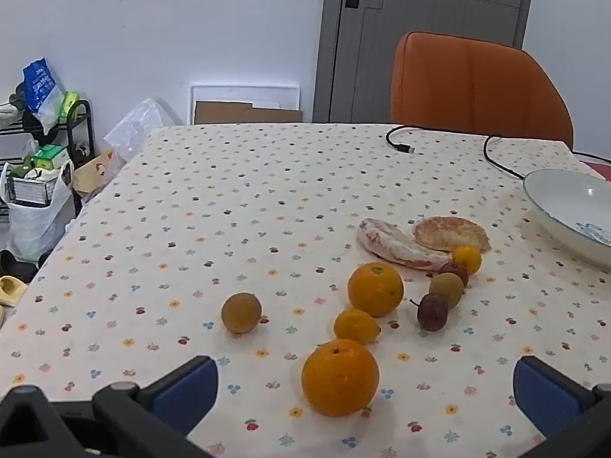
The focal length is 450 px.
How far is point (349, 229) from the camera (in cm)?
41.8
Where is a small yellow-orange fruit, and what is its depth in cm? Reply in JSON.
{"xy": [467, 259], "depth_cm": 36.5}
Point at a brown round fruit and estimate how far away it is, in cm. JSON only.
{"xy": [241, 313], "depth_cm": 27.6}
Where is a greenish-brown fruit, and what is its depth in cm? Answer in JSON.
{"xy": [445, 289], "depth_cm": 32.1}
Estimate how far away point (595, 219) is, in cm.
49.8
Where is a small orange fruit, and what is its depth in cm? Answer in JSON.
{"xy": [355, 326], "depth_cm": 27.9}
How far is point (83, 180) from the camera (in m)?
1.514
